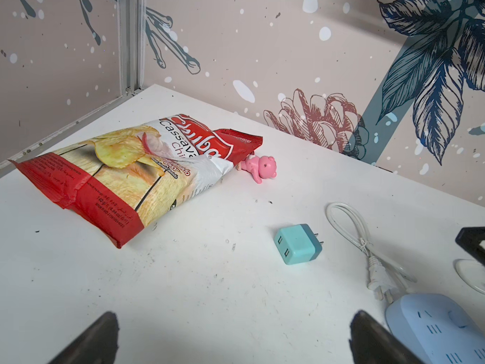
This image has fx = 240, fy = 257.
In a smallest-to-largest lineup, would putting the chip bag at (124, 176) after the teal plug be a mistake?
No.
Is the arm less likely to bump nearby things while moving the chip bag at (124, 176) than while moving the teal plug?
No.
